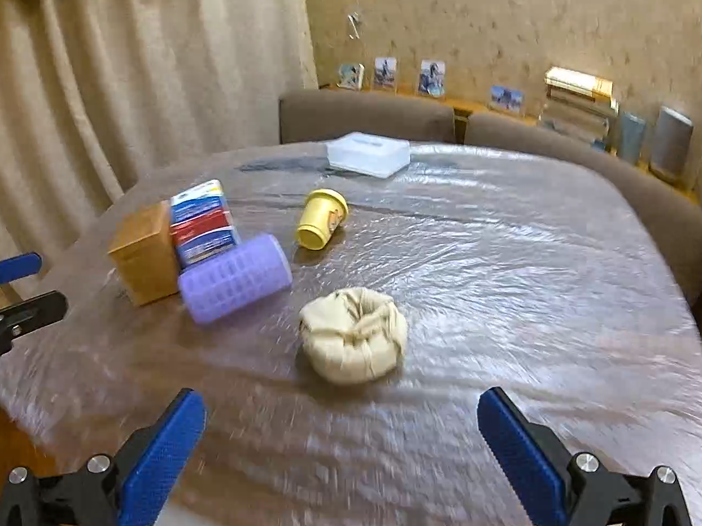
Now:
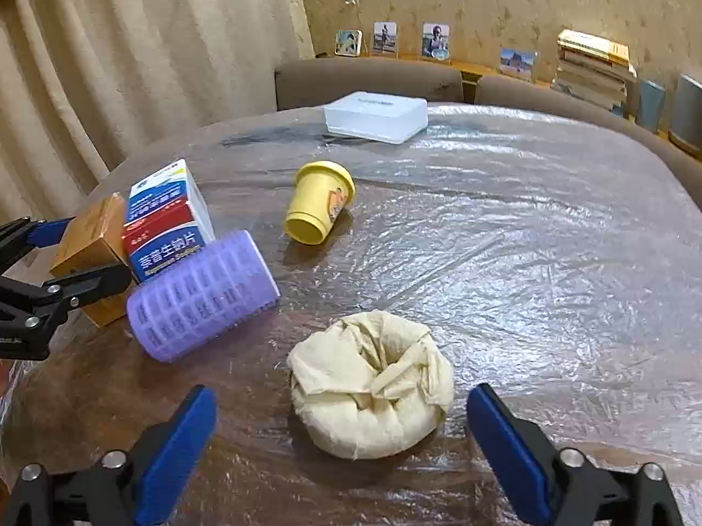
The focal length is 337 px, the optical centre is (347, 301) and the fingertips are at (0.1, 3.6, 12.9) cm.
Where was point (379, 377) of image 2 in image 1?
[358, 323]
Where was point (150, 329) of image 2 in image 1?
[197, 296]
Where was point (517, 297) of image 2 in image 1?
[461, 287]
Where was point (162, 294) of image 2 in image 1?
[208, 273]
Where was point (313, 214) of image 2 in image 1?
[317, 226]
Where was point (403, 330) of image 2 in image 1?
[375, 297]
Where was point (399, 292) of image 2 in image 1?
[376, 282]
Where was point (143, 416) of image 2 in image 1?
[183, 364]
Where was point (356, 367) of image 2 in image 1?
[344, 317]
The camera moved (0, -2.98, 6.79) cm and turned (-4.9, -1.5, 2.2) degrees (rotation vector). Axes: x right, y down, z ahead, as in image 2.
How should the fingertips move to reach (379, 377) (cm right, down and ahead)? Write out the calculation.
Match in image 1: (358, 323)
Lens distortion: small
Without the rotation = (358, 323) rotated by (4.9, 1.5, -2.2) degrees = (367, 294)
Shift in y = 294 − 377 = -83 px
Pixels from centre = 294 − 301 = -7 px
Depth = (focal length × move down − pixels from centre × move ahead) / shift = (337 × (-2.98) − (-7) × 6.79) / (-83) = (-1004.26 − (-47.53)) / (-83) = -956.73 / (-83) = 11.5 cm
Right of the camera = (x − centre x) × depth / focal length = (379 − 347) × 11.5 / 337 = 1.1 cm
Down from the camera = (y − centre y) × depth / focal length = (377 − 301) × 11.5 / 337 = 2.6 cm
Offset = (right, down, depth) − fingertips = (1.1, 2.6, 11.5) − (0.1, 3.6, 12.9) = (1.0, -1.0, -1.4) cm
Would closing now pinch that exact spot? maybe
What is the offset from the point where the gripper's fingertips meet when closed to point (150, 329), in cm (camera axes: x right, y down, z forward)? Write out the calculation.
Match in image 1: (197, 296)
Lens distortion: too large to triangulate
Depth ≈ 13.7 cm
Right of the camera ≈ -9.2 cm
Down from the camera ≈ 1.3 cm
Offset = (right, down, depth) − fingertips = (-9.2, 1.3, 13.7) − (0.1, 3.6, 12.9) = (-9.3, -2.3, 0.8) cm
Would closing now pinch that exact spot? no
